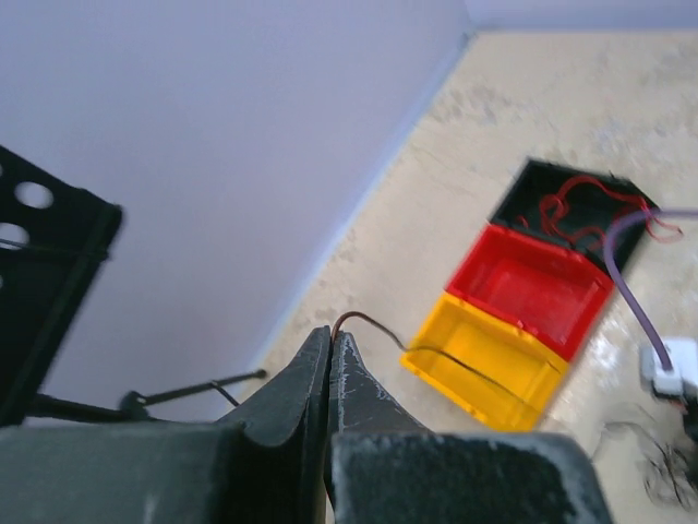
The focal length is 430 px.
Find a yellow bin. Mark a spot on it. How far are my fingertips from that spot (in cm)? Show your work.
Where the fingertips would meet: pixel (332, 335), depth ≈ 14.8 cm
Yellow bin: pixel (503, 354), depth ≈ 60.0 cm
Ahead = object depth − fingertip depth = 60.0 − 14.8 = 45.2 cm
Right of the fingertips ≈ 21.7 cm
Down from the fingertips ≈ 10.1 cm
Straight-line distance = √(ahead² + right² + down²) = √(45.2² + 21.7² + 10.1²) = 51.1 cm
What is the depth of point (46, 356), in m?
0.371
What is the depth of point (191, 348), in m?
0.747
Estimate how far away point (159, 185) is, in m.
0.624
